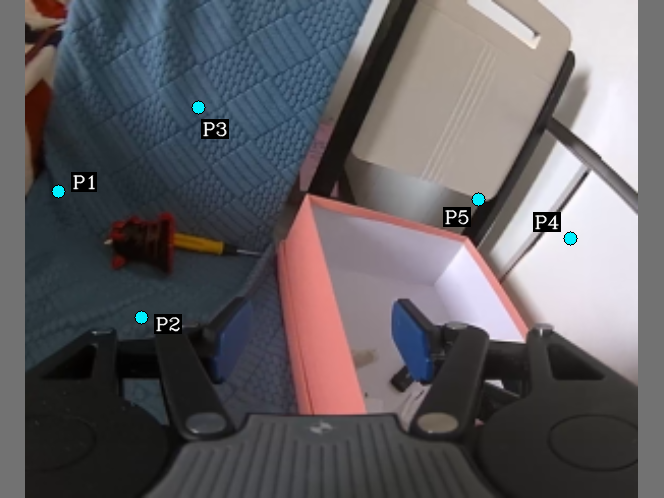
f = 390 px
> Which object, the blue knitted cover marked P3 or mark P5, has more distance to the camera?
Farther: mark P5
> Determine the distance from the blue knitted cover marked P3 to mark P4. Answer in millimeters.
About 630 millimeters, straight-line.
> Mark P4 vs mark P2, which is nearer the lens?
I'd say mark P2.
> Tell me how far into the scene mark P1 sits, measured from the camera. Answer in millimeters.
The camera is 442 millimeters from mark P1.
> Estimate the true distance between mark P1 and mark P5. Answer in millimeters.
Straight line: 726 millimeters.
